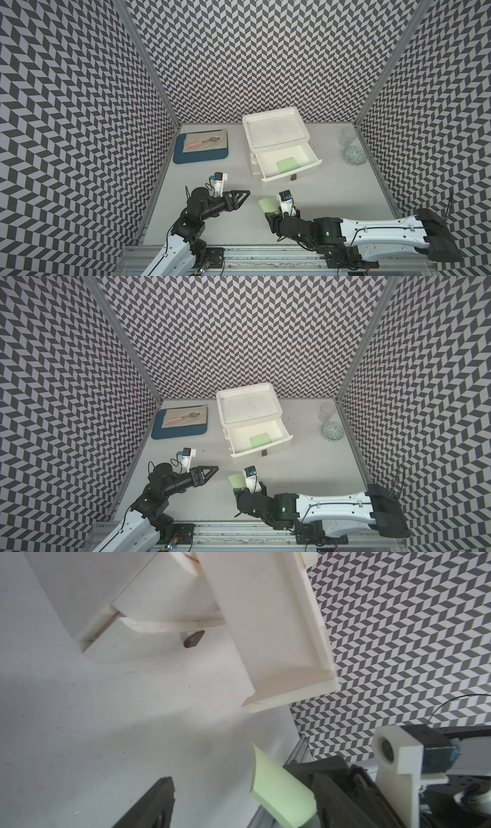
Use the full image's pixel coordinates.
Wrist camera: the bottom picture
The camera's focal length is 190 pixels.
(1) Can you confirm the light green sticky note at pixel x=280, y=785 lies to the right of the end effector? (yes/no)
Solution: yes
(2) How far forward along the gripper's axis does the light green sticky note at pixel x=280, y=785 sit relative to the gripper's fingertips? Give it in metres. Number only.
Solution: 0.044
